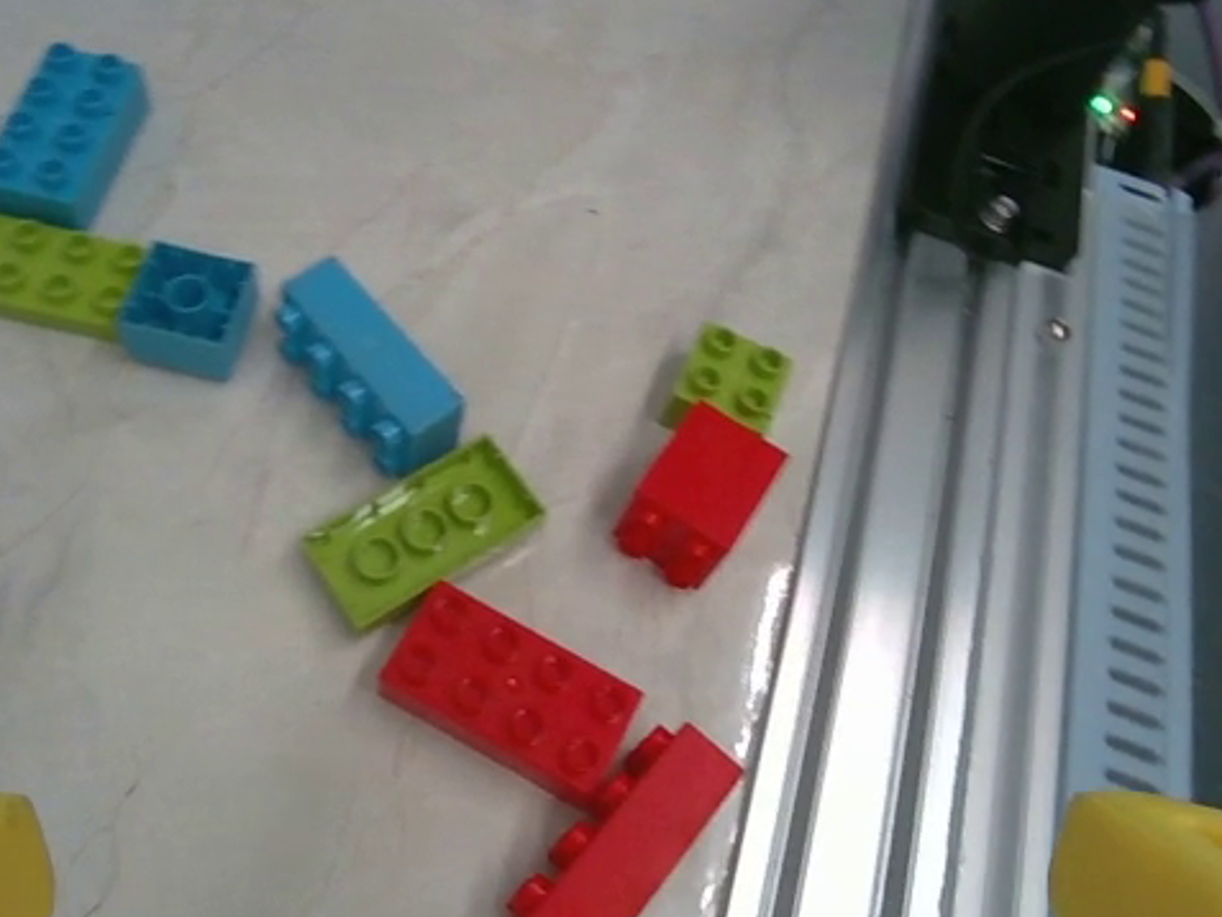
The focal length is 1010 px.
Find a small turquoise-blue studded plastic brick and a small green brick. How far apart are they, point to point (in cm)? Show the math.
Small turquoise-blue studded plastic brick: pixel (52, 162), depth ≈ 31.3 cm
Small green brick: pixel (467, 503), depth ≈ 29.6 cm
Offset in the image plane ≈ 16.9 cm
Depth offset = 31.3 - 29.6 = 1.7 cm
Straight-line distance = √(offset in the image plane² + depth offset²) = √(16.9² + 1.7²) = 17.0 cm
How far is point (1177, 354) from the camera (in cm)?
37.7
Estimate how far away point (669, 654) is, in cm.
29.3
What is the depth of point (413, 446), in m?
0.284
